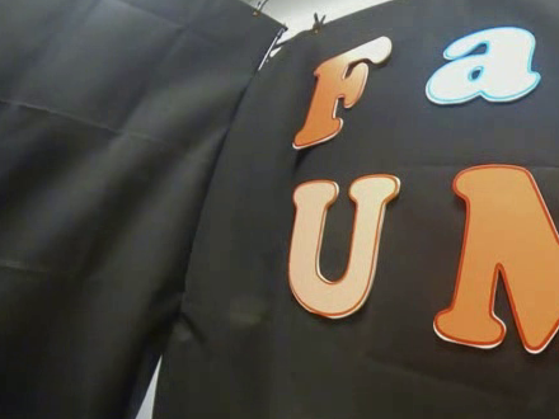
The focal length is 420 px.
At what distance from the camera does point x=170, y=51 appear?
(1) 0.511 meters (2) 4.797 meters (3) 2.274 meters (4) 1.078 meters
4
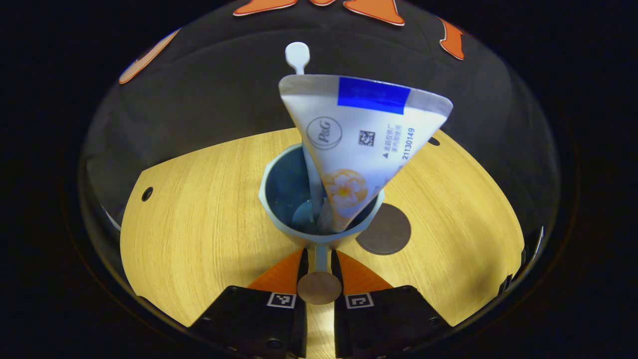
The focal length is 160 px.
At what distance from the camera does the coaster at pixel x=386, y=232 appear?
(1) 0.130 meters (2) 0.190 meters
2
